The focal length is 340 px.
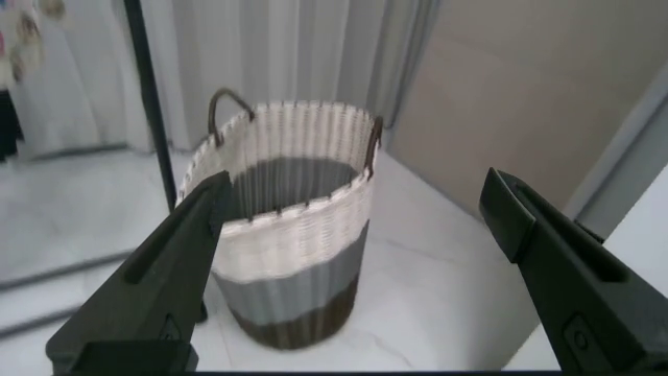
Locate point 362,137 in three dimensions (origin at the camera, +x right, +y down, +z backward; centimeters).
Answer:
(7.8, -12.8, -84.9)

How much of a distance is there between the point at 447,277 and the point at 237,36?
1145 millimetres

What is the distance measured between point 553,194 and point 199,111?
52.28 inches

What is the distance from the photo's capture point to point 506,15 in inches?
42.52

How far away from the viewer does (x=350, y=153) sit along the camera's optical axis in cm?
90.2

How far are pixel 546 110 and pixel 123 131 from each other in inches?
60.02

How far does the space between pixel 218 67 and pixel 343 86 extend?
1.995 ft

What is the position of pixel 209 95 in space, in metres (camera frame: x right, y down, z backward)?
(-0.501, -0.380, -1.376)

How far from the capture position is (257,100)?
148.0 cm

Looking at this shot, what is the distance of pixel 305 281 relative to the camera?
596 mm

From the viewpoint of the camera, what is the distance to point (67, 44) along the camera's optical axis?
3.676 feet

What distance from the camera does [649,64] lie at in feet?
2.72

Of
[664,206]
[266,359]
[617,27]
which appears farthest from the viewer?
[617,27]

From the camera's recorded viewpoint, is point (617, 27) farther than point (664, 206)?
Yes

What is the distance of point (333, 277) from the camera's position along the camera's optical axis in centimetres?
64.8

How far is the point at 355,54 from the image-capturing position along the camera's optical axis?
1.60 meters

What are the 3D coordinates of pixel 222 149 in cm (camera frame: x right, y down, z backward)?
(-21.4, -7.5, -66.3)

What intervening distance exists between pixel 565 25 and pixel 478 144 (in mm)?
429

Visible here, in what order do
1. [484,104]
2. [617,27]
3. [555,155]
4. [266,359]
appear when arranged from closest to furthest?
[266,359], [617,27], [555,155], [484,104]

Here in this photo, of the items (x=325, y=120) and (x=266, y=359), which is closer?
(x=266, y=359)

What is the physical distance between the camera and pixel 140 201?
44.18 inches

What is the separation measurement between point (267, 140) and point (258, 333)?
1.448 feet

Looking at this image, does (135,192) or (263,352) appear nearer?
(263,352)
